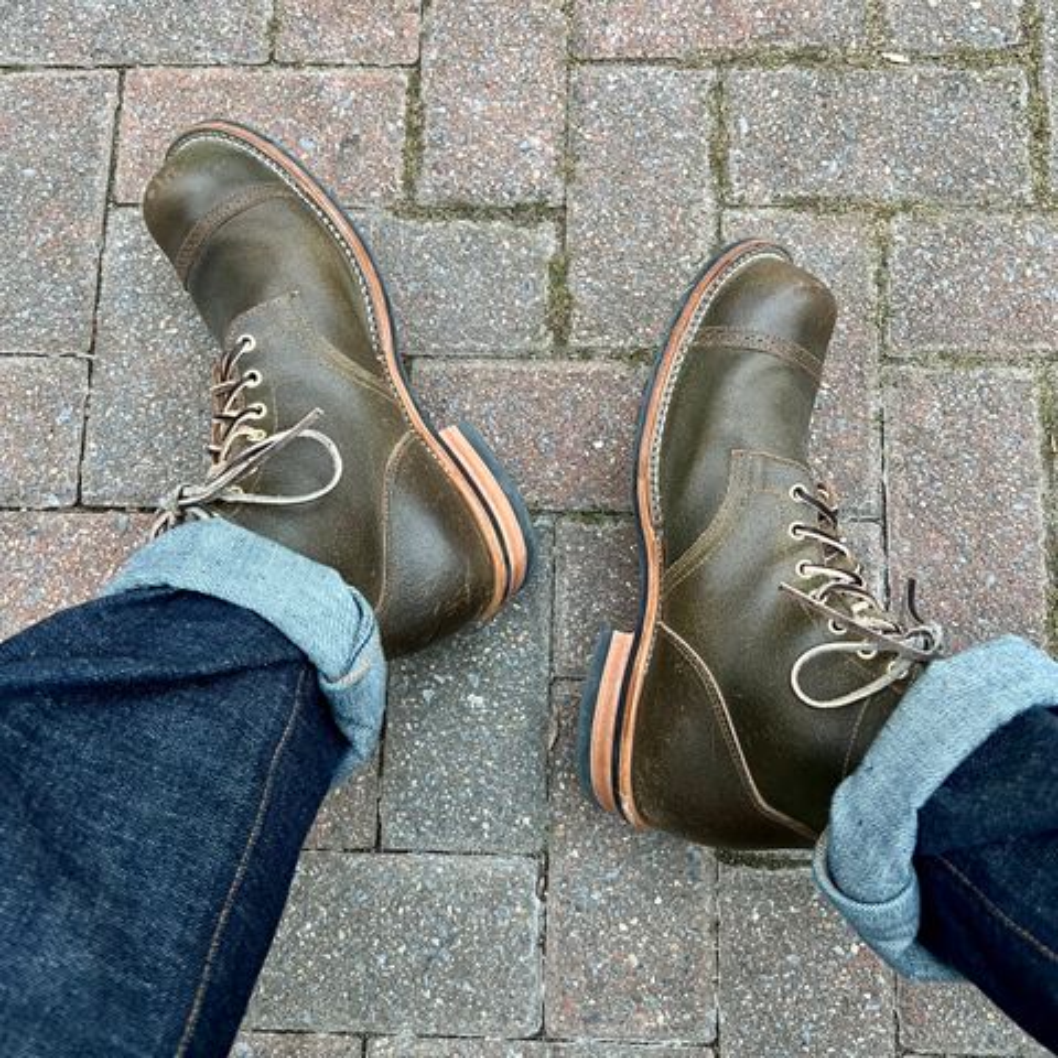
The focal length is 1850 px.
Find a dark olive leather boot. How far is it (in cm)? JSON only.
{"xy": [741, 585], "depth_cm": 98.2}
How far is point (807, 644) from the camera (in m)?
0.944
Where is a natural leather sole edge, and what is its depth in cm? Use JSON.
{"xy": [391, 360], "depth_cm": 105.3}
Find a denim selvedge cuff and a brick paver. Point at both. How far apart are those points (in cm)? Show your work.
Denim selvedge cuff: pixel (285, 609), depth ≈ 88.4 cm
Brick paver: pixel (880, 135), depth ≈ 110.8 cm
Offset across the image ≈ 42.7 cm
Depth offset = 110.8 − 88.4 = 22.4 cm
Distance = √(offset across the image² + depth offset²) = √(42.7² + 22.4²) = 48.2 cm
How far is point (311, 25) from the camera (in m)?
1.128
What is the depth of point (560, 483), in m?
1.078
